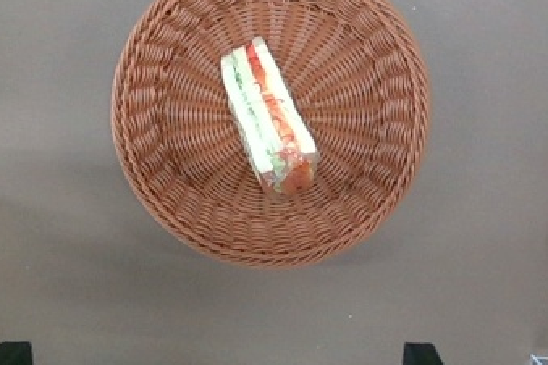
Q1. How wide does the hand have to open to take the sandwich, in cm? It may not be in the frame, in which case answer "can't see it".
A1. 5.3

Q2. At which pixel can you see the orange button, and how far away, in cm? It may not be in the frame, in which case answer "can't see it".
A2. can't see it

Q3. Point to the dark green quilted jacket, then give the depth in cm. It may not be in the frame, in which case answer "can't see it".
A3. can't see it

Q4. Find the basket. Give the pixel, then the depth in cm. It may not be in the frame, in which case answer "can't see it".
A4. (168, 128), 62.5cm

